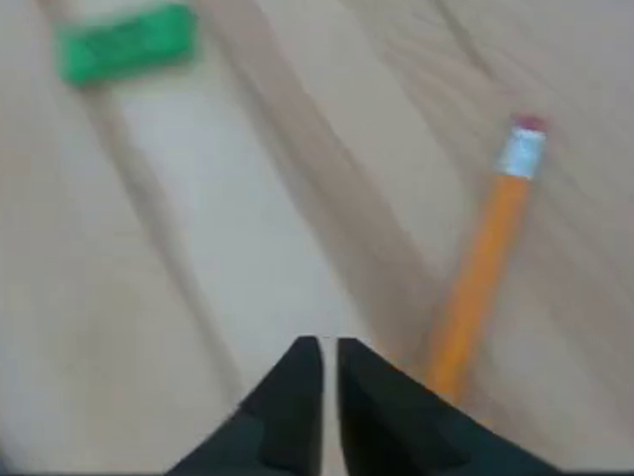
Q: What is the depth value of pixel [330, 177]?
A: around 0.173 metres
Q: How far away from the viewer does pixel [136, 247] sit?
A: around 0.177 metres
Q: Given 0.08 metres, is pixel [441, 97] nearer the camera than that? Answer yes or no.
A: no
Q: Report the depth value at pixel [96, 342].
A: around 0.172 metres
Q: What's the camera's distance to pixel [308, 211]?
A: around 0.172 metres
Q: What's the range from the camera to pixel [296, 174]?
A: around 0.175 metres
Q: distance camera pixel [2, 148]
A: around 0.193 metres
